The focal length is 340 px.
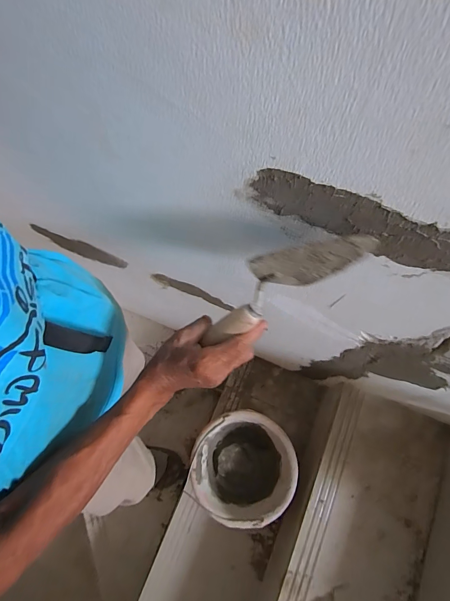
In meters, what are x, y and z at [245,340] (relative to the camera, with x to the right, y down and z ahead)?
(0.023, 0.046, 0.391)

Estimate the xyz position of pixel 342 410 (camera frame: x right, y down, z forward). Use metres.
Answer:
(0.300, 0.281, 0.869)

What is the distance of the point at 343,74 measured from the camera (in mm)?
190

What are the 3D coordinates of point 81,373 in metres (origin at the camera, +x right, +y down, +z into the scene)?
(-0.179, 0.092, 0.427)

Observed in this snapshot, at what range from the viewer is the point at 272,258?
1.098 ft

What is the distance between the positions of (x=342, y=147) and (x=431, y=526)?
0.903 meters

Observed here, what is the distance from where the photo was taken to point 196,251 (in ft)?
1.664

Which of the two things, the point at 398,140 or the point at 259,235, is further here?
the point at 259,235

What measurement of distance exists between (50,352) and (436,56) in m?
0.393

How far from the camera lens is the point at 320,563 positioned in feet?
2.505

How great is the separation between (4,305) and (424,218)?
0.325m

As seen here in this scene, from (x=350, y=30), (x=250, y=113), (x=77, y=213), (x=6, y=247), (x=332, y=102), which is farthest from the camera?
(x=77, y=213)

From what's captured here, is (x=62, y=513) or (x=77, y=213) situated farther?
(x=77, y=213)

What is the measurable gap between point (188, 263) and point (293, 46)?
0.407m

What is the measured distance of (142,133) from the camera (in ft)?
0.995

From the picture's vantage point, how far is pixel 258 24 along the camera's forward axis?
185mm

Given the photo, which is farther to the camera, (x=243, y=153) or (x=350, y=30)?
(x=243, y=153)

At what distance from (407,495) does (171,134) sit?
93.6cm

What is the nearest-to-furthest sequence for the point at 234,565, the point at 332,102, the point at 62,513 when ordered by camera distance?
the point at 332,102
the point at 62,513
the point at 234,565

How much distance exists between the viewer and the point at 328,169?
0.257 m

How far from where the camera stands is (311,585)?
73.9cm

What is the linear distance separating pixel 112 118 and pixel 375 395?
81.7cm

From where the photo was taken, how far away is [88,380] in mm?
441
